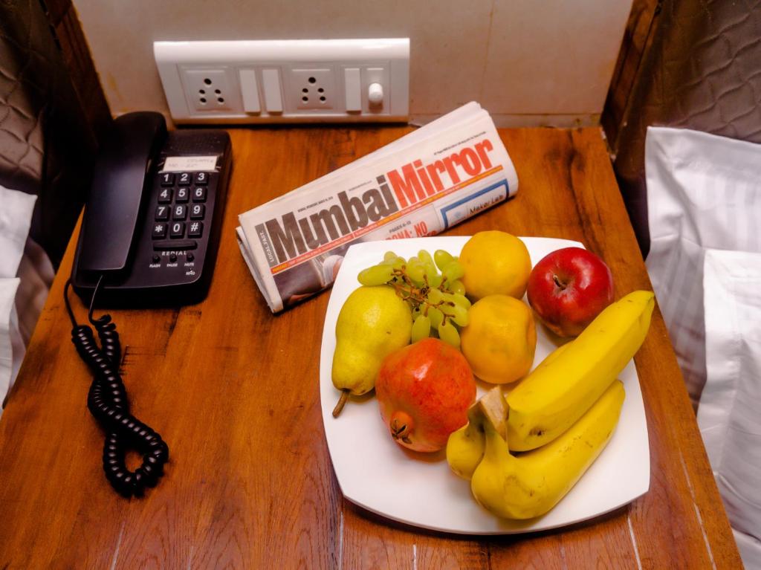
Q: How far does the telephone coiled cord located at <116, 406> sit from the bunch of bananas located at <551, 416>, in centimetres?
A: 36.0
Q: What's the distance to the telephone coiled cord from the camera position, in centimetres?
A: 70.1
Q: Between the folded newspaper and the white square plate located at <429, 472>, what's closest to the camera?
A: white square plate
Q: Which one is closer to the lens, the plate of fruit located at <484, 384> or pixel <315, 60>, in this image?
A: plate of fruit located at <484, 384>
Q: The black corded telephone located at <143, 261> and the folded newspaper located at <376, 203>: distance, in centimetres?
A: 22.5
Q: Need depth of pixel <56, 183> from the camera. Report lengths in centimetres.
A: 90.2
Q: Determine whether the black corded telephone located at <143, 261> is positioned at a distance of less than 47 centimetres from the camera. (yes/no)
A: no
